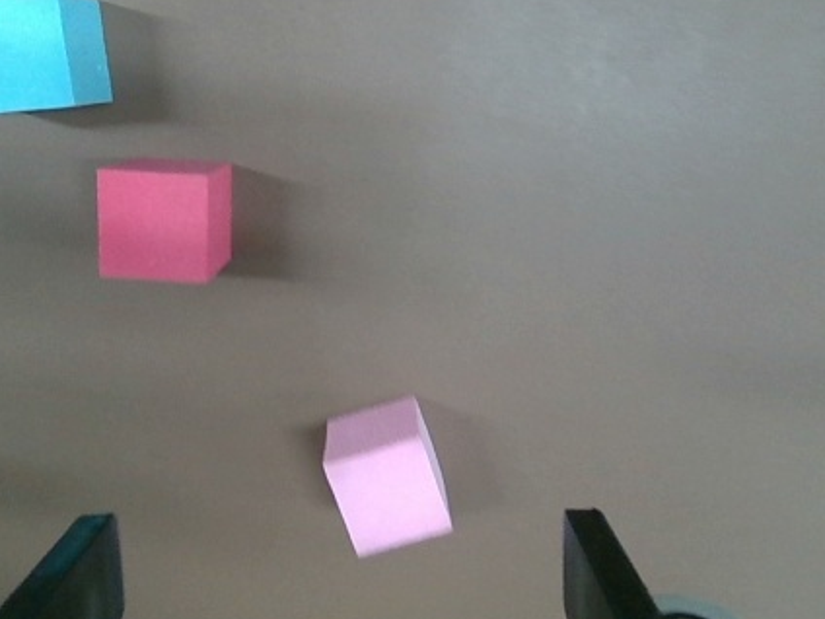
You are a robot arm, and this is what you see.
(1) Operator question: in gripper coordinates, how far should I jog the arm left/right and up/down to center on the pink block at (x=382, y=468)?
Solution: To line the gripper up with the pink block at (x=382, y=468) in its own frame, it should move 0.7 cm right and 9.8 cm down.
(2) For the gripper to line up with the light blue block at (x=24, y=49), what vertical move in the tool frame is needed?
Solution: The light blue block at (x=24, y=49) is 13.4 cm up.
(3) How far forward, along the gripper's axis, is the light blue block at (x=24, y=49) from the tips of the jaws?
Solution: 24.1 cm more.
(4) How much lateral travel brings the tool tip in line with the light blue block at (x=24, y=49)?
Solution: For the light blue block at (x=24, y=49): 17.7 cm left.
